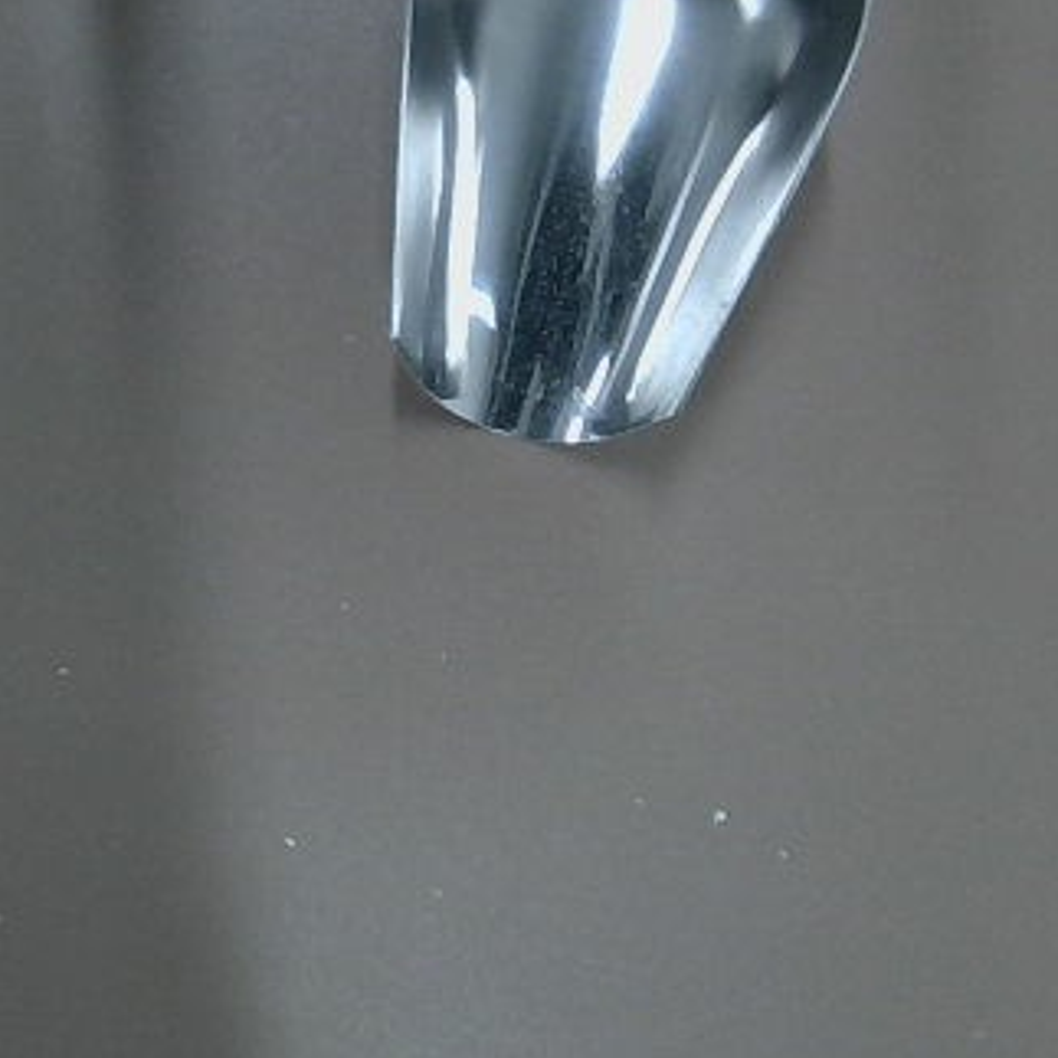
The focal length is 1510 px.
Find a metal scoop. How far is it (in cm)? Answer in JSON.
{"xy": [640, 1], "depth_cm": 33.4}
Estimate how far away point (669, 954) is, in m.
0.36
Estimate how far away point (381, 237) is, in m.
0.36
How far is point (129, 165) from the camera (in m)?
0.36
